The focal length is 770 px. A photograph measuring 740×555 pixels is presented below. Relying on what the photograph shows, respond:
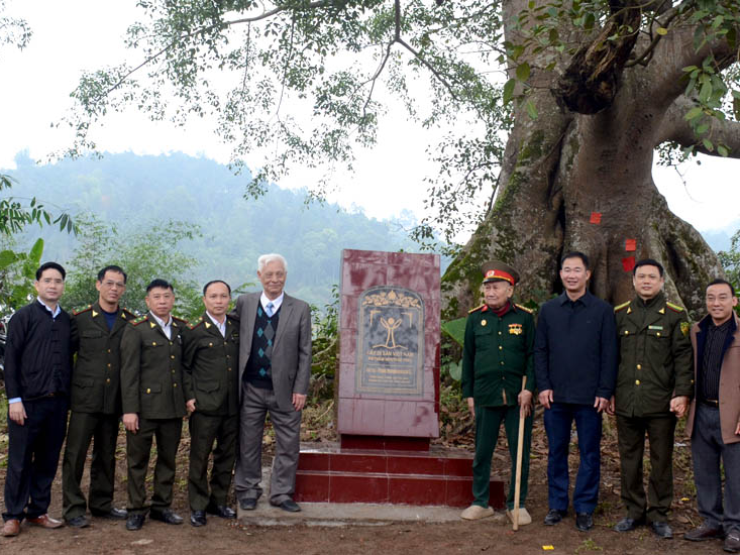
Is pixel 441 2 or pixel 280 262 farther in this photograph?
pixel 441 2

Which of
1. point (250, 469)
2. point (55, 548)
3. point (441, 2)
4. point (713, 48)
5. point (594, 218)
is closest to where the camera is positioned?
point (55, 548)

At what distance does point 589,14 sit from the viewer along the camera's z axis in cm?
433

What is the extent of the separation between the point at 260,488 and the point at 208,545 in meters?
0.76

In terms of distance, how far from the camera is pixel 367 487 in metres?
5.12

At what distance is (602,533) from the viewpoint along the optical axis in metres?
4.62

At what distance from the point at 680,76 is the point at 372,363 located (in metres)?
3.79

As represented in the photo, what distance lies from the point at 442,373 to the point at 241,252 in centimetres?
6048

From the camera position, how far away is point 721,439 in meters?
4.38

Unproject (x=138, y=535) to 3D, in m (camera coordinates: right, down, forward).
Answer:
(-1.34, 1.49, 4.45)

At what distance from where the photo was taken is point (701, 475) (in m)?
4.52

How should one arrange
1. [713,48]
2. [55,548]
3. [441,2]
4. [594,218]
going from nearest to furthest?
[55,548] → [713,48] → [594,218] → [441,2]

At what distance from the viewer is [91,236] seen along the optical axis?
81.2 feet

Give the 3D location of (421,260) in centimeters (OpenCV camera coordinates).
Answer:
(38, -12, 567)

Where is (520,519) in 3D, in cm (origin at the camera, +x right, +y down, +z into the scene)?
(94, 151, 478)

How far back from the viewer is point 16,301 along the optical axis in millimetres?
9966

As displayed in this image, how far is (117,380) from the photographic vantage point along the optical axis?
4.71 m

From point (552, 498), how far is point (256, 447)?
1.92m

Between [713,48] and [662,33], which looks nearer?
[662,33]

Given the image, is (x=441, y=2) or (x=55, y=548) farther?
(x=441, y=2)

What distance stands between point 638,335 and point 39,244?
26.5ft

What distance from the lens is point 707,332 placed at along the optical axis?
15.0 feet

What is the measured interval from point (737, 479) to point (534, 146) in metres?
4.98
